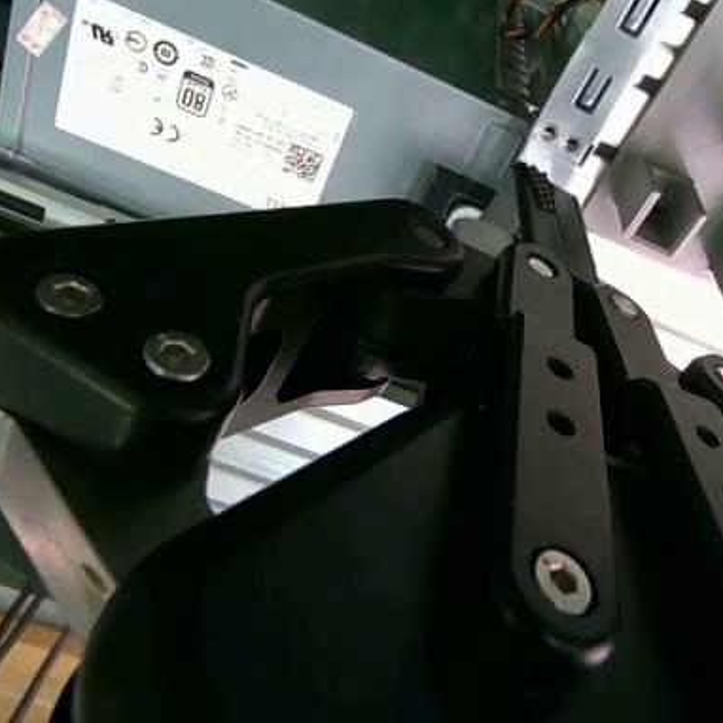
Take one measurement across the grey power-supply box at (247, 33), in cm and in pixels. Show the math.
True size ≈ 16.2 cm
Edges: (9, 50), (498, 17)
Size in pixels = √((498 − 9)² + (50 − 17)²) = 490 px
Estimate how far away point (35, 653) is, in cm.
51.5
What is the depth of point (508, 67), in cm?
24.1
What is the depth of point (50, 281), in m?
0.078
